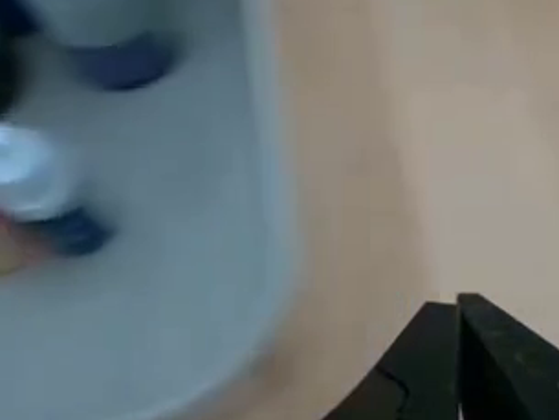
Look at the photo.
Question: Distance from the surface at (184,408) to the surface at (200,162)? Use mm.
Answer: 73mm.

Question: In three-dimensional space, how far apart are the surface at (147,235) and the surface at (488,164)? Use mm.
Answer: 107mm.

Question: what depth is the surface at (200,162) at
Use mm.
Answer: 192mm.

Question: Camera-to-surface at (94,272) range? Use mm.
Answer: 181mm.

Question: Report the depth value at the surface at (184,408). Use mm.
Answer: 163mm.

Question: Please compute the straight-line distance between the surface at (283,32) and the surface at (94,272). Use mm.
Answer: 99mm.

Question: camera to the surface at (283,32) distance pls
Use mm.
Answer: 209mm.

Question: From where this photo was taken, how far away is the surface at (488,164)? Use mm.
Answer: 183mm.

